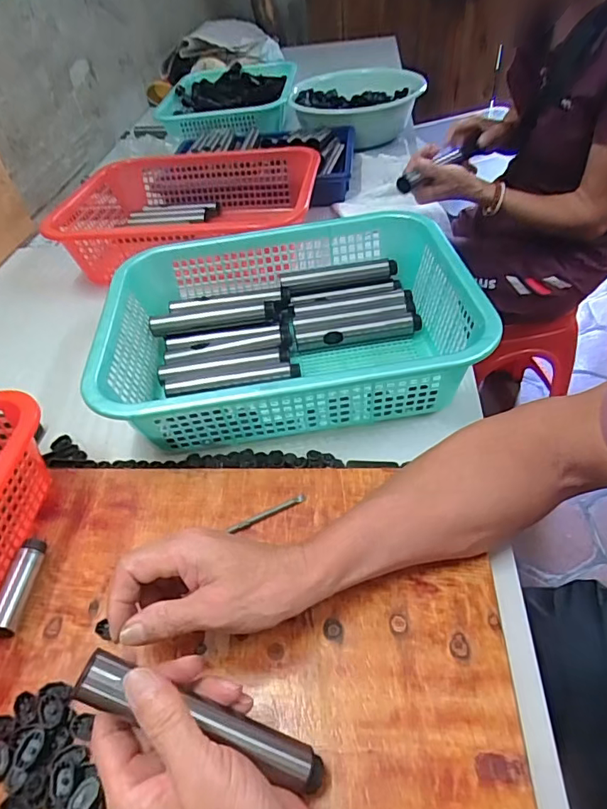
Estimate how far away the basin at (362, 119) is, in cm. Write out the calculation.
Edge pixels: (293, 89), (427, 89)
Physical size: about 29.7 cm
Apparent size = 427 - 293 = 134 px
Focal length: about 500 px
Depth = focal length * physical size / apparent size = 500 * 29.7 / 134 = 110.8 cm
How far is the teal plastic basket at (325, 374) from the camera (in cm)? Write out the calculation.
Edge pixels: (81, 380), (498, 314)
Physical size: about 47.4 cm
Apparent size = sqrt((498 - 81)^2 + (380 - 314)^2) = 422 px
Depth = focal length * physical size / apparent size = 500 * 47.4 / 422 = 56.2 cm
